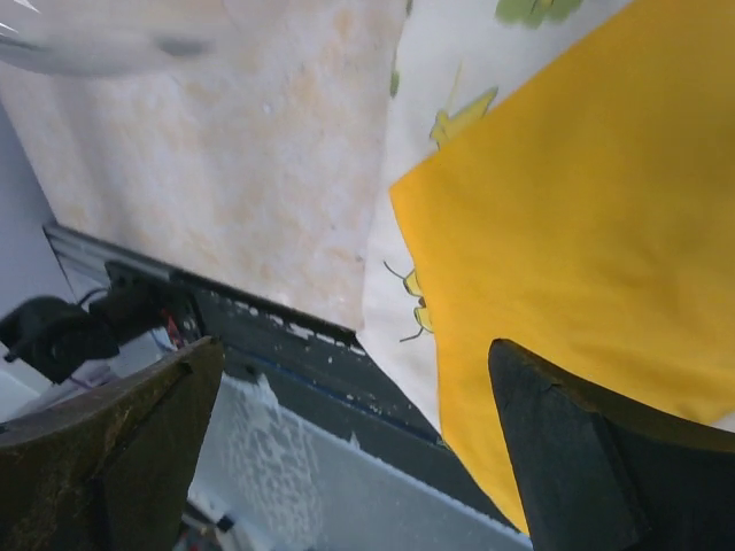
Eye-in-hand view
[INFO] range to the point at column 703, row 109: 13.4 cm.
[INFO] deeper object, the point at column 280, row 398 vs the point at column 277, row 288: The point at column 280, row 398.
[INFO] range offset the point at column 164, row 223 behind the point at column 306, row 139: 16.9 cm.
